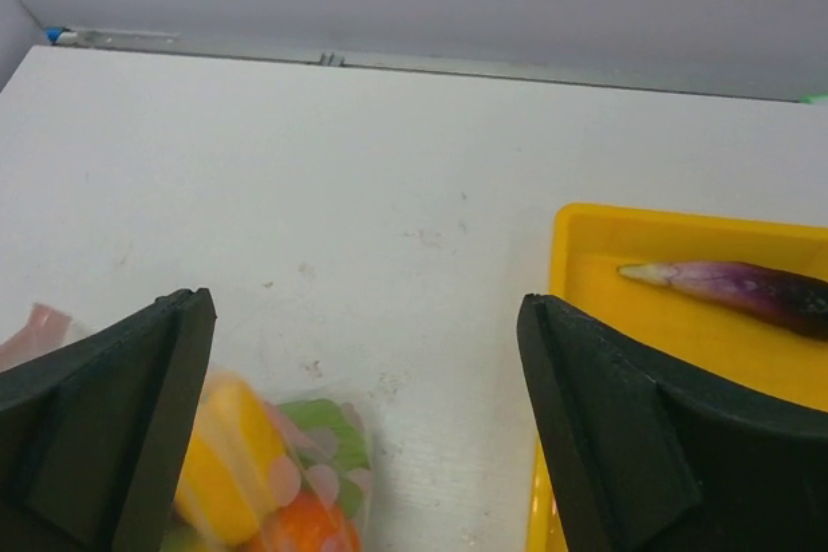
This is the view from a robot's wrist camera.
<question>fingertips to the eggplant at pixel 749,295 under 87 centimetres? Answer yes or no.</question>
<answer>Yes</answer>
